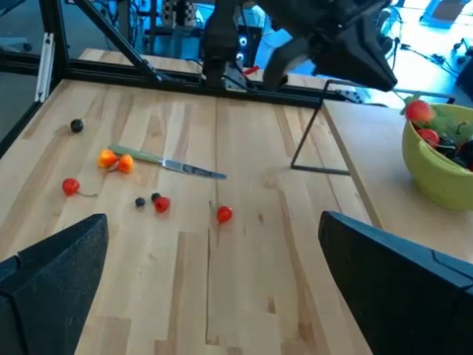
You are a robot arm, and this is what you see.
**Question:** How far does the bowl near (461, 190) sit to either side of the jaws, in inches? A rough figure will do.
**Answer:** Right: 10 inches

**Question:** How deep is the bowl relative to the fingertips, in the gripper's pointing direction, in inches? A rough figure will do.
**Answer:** 7 inches

